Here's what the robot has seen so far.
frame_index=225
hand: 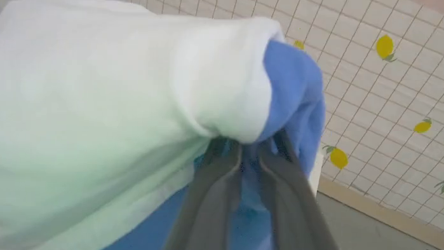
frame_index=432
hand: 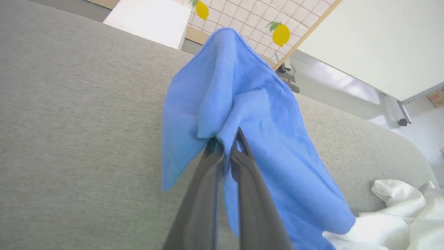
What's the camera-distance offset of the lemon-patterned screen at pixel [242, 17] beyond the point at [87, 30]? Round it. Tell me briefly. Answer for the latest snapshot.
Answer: Looks like 44 centimeters.
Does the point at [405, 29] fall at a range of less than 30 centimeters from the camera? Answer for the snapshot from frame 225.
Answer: no
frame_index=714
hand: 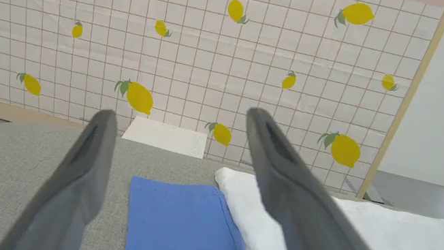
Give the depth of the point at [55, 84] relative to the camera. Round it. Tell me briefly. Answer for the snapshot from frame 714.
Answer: Somewhere near 95 centimeters.
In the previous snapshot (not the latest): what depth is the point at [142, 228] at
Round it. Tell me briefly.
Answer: I'd say 14 centimeters.
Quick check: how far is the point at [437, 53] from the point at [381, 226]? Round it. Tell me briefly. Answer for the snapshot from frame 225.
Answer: Around 56 centimeters, point to point.
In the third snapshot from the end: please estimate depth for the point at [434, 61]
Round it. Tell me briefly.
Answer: The depth is 67 centimeters.
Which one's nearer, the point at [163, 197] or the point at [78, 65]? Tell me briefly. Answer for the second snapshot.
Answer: The point at [163, 197] sits closer.
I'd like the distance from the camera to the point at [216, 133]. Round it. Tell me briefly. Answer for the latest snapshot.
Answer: It's 99 centimeters away.
